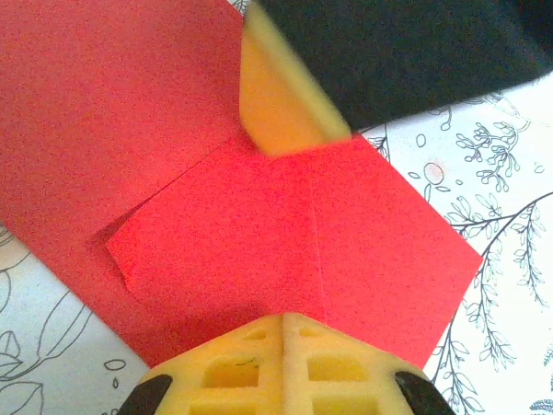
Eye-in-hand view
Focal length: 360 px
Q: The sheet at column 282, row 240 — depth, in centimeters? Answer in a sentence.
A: From the lens, the sheet at column 282, row 240 is about 10.5 centimeters away.
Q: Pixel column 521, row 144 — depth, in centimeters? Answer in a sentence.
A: From the lens, pixel column 521, row 144 is about 15.6 centimeters away.
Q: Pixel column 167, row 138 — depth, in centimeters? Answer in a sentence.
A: From the lens, pixel column 167, row 138 is about 10.4 centimeters away.
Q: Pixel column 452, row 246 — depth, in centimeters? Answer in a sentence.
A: From the lens, pixel column 452, row 246 is about 12.6 centimeters away.
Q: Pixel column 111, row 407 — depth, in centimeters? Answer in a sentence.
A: From the lens, pixel column 111, row 407 is about 8.1 centimeters away.
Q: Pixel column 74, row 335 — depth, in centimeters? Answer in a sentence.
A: From the lens, pixel column 74, row 335 is about 8.3 centimeters away.
